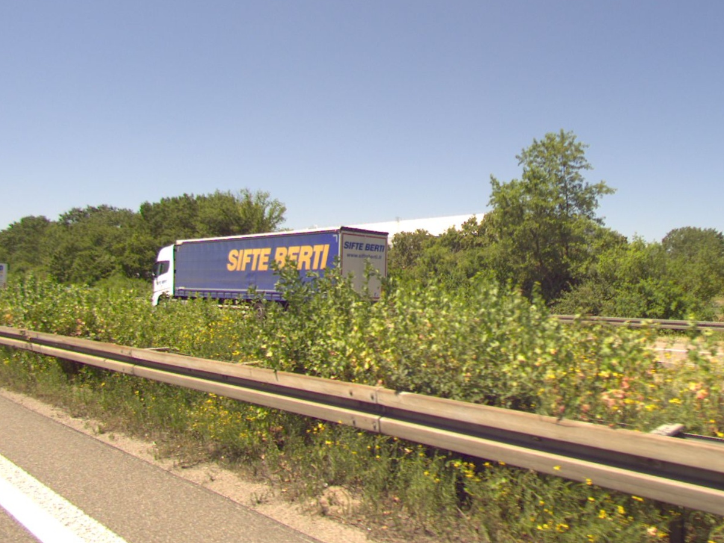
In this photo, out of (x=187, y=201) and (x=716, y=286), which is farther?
(x=187, y=201)

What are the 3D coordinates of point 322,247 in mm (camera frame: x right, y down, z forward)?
(-1510, -922, 24275)

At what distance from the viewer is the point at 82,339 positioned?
28.5ft

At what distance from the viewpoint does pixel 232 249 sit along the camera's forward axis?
29.4 metres

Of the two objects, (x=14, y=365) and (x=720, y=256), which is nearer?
(x=14, y=365)

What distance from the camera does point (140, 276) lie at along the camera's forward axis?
72.1 m

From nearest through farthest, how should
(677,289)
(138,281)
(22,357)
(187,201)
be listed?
(22,357), (677,289), (138,281), (187,201)

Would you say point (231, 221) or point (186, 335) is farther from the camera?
point (231, 221)

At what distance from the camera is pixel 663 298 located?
2307 centimetres

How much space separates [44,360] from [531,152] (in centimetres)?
2562

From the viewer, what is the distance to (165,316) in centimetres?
984

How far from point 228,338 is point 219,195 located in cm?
7292

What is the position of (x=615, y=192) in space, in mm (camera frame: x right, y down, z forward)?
(12768, -3867, 28959)

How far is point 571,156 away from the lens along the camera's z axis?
2902cm

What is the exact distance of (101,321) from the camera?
28.9ft

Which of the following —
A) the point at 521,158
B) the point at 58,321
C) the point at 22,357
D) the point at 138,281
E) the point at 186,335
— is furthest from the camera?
the point at 138,281

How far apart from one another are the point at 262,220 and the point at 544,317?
74.1 meters

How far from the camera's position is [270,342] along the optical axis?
27.6 feet

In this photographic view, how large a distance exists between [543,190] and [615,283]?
592 centimetres

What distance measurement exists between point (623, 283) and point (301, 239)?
46.6ft

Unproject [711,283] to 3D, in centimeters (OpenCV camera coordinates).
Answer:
(1463, 51, 2357)

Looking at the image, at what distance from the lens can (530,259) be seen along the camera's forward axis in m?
27.6

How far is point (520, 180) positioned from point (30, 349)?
2339 centimetres
